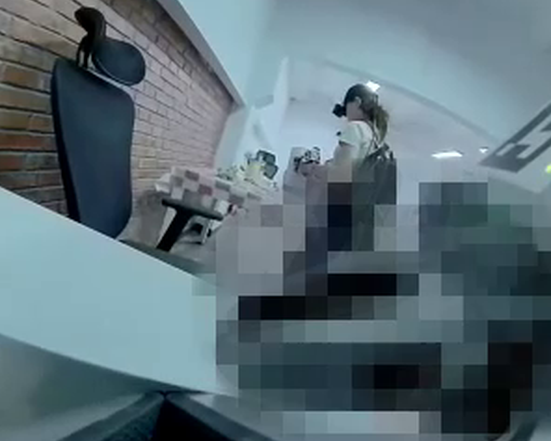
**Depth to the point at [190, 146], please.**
2.01 m.

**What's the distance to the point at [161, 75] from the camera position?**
1.22 m.

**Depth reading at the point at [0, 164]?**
0.49 m.

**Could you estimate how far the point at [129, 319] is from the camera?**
0.19 m.

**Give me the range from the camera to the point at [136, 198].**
1.39 m.

